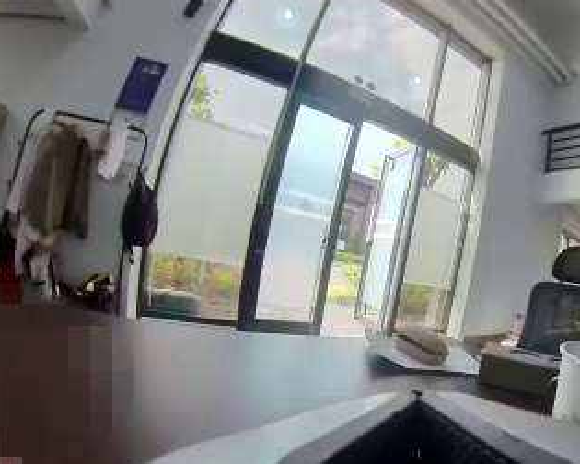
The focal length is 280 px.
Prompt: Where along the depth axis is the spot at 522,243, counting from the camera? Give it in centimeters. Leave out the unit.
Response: 295.1

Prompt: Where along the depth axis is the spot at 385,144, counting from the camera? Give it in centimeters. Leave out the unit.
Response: 314.8

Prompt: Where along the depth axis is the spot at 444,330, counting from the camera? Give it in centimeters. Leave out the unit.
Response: 308.0

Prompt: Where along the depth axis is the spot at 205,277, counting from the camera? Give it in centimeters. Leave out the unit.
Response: 270.0

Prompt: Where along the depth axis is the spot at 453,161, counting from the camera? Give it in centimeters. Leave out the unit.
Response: 303.4

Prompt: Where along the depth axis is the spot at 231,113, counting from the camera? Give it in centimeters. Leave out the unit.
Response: 269.9

